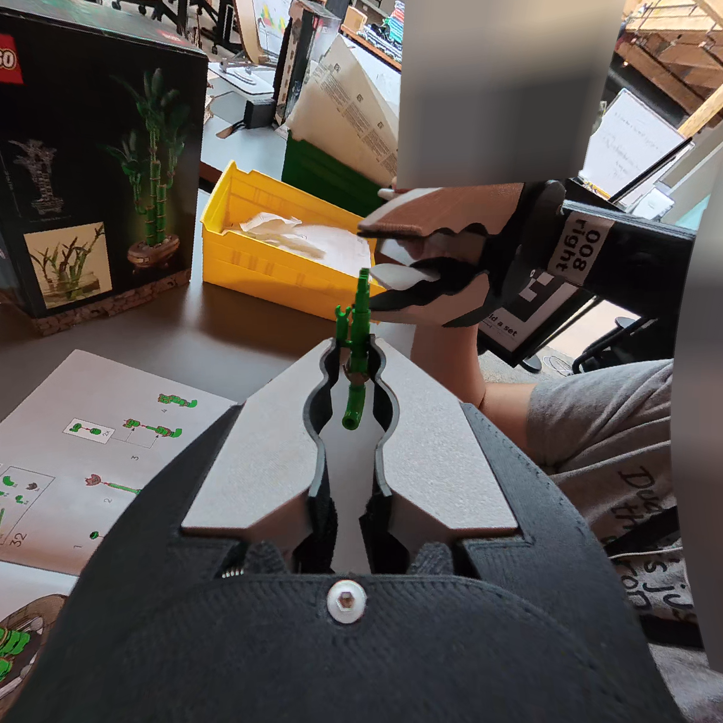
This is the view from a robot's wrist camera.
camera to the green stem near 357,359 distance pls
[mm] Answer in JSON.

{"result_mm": 144}

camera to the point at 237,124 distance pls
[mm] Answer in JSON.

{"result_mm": 859}

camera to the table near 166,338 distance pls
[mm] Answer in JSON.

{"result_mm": 410}

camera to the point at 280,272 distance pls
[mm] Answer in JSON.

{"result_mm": 486}

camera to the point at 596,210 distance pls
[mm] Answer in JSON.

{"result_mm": 211}

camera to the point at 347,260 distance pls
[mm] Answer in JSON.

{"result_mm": 569}

